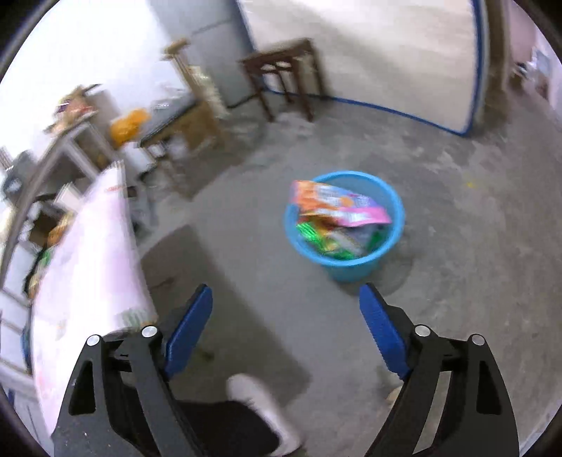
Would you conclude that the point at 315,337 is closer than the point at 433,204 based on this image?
Yes

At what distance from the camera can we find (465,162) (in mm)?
640

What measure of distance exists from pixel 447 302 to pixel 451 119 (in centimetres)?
83.0

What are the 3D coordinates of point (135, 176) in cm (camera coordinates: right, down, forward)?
(-120.6, -42.6, 137.8)

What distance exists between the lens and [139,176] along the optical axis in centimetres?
139.9

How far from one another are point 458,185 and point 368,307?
2.672 feet

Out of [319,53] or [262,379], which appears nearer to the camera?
[262,379]

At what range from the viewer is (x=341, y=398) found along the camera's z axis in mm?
404

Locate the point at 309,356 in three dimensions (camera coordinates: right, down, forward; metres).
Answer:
(0.062, 0.328, 0.489)

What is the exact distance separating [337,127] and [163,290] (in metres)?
1.083

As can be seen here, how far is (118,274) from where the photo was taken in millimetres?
220

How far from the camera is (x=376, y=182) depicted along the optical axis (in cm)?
47.8

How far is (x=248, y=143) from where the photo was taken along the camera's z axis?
3.633 ft

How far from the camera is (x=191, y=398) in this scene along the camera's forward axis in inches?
18.72

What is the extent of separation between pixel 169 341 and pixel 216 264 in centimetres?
70.5

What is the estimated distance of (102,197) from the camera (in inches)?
14.49

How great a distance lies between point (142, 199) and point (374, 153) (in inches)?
51.77

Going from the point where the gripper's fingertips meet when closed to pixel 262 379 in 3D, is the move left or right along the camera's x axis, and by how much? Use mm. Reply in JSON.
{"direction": "left", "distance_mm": 65}

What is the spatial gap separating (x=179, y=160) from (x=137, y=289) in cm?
129.3

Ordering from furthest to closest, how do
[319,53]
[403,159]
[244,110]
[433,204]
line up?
[244,110] > [319,53] > [403,159] > [433,204]

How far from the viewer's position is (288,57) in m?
0.743

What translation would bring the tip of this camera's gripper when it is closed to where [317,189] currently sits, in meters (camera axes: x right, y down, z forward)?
(0.073, -0.133, 0.371)

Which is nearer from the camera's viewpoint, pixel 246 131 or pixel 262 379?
pixel 262 379

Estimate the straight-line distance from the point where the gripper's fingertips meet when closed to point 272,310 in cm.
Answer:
50.1

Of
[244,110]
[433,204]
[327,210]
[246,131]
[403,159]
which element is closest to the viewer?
[327,210]

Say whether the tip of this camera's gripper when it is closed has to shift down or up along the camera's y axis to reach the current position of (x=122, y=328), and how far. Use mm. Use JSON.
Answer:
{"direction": "down", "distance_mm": 70}

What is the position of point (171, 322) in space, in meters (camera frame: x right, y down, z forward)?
(-0.048, 0.038, 0.075)
